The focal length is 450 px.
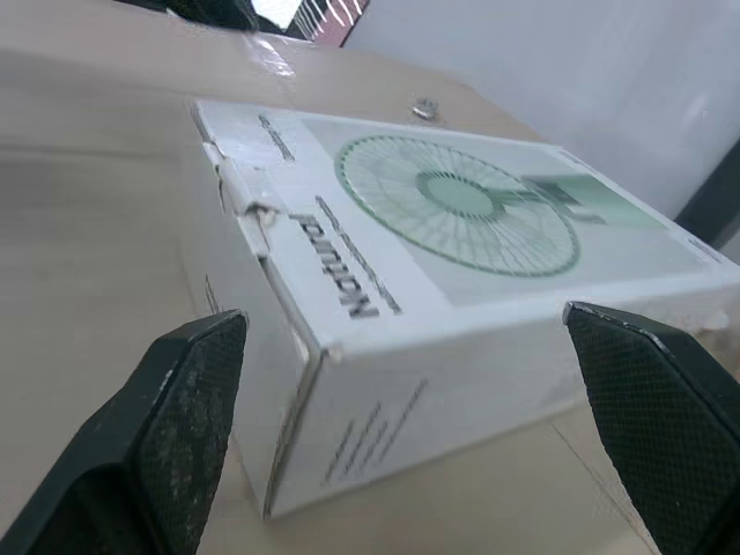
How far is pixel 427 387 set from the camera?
14.1cm

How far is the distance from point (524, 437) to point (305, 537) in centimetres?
11.4

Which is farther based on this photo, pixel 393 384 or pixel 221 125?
pixel 221 125

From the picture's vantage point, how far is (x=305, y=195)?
0.156 meters

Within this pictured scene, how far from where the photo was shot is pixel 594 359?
90 millimetres

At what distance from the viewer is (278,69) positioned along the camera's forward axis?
51.7 centimetres

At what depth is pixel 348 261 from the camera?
0.440ft

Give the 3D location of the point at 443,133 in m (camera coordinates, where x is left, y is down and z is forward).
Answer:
(-0.041, -0.078, 0.245)

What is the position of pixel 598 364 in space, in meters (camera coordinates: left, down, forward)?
(-0.045, 0.017, 0.089)

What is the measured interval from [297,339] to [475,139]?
0.187 m

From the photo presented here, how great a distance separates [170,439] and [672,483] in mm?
73

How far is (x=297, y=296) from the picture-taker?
116 mm

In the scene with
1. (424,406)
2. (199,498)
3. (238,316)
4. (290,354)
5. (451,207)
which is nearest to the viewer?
(199,498)

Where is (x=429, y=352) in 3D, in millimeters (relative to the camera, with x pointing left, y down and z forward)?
(-17, 21, 127)

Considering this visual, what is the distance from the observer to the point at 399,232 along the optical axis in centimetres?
15.6

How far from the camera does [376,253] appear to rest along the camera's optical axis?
0.142 meters

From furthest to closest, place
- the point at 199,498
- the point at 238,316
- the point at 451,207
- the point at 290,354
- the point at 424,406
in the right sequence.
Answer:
the point at 451,207 → the point at 424,406 → the point at 290,354 → the point at 238,316 → the point at 199,498

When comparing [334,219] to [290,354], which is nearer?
[290,354]

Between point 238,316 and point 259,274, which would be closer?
point 238,316

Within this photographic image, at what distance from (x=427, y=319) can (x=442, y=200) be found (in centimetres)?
7.4

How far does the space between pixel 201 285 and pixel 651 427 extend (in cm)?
17.4

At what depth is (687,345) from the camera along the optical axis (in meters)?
0.071

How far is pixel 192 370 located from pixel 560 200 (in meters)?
0.205
